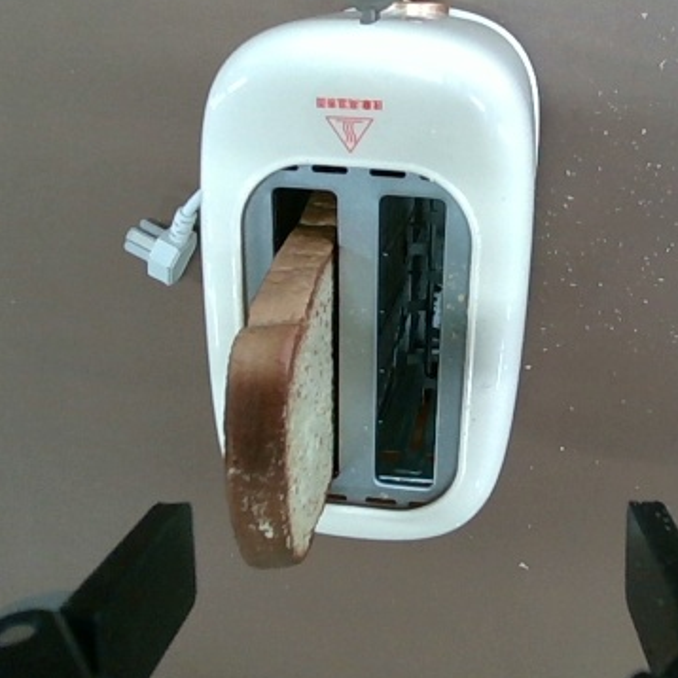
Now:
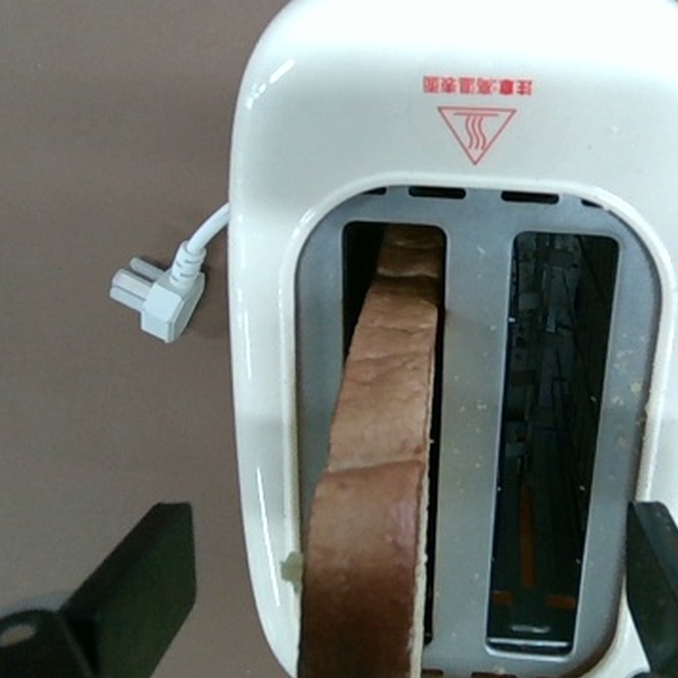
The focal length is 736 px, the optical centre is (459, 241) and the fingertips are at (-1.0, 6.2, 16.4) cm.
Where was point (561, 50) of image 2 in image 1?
[401, 81]
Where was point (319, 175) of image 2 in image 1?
[255, 157]
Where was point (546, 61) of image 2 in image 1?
[391, 88]
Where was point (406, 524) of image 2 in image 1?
[286, 351]
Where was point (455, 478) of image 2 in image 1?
[349, 359]
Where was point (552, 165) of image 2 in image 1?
[397, 153]
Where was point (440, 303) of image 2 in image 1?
[335, 241]
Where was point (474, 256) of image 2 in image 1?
[355, 210]
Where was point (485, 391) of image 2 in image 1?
[365, 299]
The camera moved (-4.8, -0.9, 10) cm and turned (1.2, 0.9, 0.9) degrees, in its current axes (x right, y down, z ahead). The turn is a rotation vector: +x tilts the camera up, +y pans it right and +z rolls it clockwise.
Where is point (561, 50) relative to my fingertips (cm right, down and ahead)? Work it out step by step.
Match in image 1: (401, 81)
Lens distortion: small
With the camera's turn undone = (401, 81) rotated by (-1.2, -0.9, -0.9) degrees = (387, 98)
Shift in x = 387 - 561 = -174 px
Pixels from centre = 387 - 459 = -72 px
Depth = (focal length * move right - pixels from centre * move ahead) / shift = (736 * (-4.8) - (-72) * 10) / (-174) = (-3532.8 - (-720)) / (-174) = -2812.8 / (-174) = 16.2 cm
Right of the camera = (x - centre x) * depth / focal length = (561 - 459) * 16.2 / 736 = 2.2 cm
Down from the camera = (y - centre y) * depth / focal length = (50 - 241) * 16.2 / 736 = -4.2 cm
From the fingertips = (right, down, depth) - fingertips = (2.2, -4.2, 16.2) - (-1.0, 6.2, 16.4) = (3.2, -10.4, -0.2) cm
Between the fingers? no
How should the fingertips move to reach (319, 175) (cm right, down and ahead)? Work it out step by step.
Match in image 1: (255, 157)
Lens distortion: small
With the camera's turn undone = (255, 157) rotated by (-1.2, -0.9, -0.9) degrees = (242, 176)
Shift in x = 242 - 319 = -77 px
Pixels from centre = 242 - 459 = -217 px
Depth = (focal length * move right - pixels from centre * move ahead) / shift = (736 * (-4.8) - (-217) * 10) / (-77) = (-3532.8 - (-2170)) / (-77) = -1362.8 / (-77) = 17.7 cm
Right of the camera = (x - centre x) * depth / focal length = (319 - 459) * 17.7 / 736 = -3.4 cm
Down from the camera = (y - centre y) * depth / focal length = (175 - 241) * 17.7 / 736 = -1.6 cm
From the fingertips = (right, down, depth) - fingertips = (-3.4, -1.6, 17.7) - (-1.0, 6.2, 16.4) = (-2.4, -7.8, 1.3) cm
Between the fingers? no
